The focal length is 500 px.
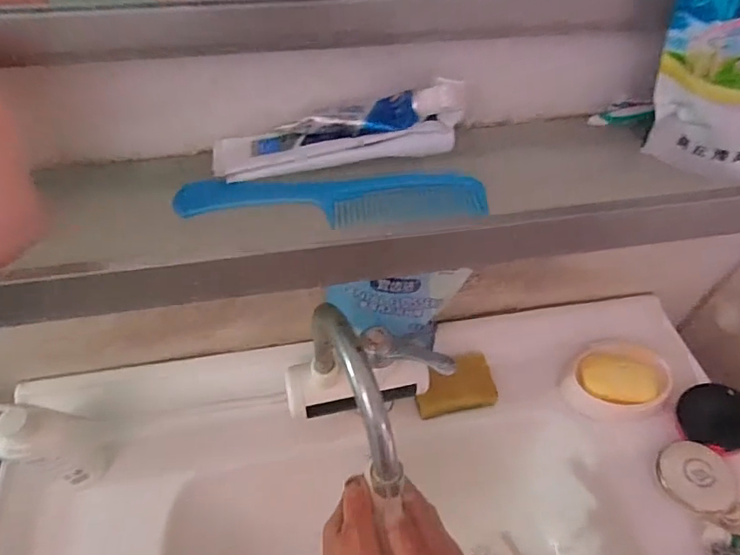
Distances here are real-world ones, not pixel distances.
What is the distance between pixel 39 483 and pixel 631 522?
0.613 metres

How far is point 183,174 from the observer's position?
38.3cm

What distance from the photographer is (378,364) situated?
19.69 inches

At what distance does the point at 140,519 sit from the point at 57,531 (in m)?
0.080

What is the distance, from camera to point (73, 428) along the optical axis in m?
0.500

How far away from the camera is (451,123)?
35.1 cm

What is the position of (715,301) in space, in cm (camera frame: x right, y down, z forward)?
(46.7, 3.3, 67.9)

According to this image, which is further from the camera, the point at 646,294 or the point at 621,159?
the point at 646,294

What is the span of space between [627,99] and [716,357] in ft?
1.504

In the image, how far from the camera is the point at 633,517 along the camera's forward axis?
0.524m

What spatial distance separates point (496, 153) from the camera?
43.8 centimetres

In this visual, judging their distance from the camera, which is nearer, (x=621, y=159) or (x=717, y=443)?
(x=621, y=159)

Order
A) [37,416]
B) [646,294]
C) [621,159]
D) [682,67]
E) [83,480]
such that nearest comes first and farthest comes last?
[682,67]
[621,159]
[37,416]
[83,480]
[646,294]

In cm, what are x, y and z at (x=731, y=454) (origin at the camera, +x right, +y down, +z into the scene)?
(38.2, 18.7, 53.0)

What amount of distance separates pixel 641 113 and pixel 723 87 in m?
0.062

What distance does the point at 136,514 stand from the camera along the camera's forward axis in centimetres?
51.2

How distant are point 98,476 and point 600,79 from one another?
0.612m

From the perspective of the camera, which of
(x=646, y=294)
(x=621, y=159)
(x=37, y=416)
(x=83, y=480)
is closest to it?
(x=621, y=159)

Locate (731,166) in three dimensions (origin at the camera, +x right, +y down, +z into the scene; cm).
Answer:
(25.2, -7.7, 35.0)

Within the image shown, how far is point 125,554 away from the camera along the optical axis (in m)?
0.491

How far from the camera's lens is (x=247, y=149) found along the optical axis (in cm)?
35.7

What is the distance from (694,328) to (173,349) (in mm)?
695

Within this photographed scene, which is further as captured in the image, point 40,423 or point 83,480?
point 83,480
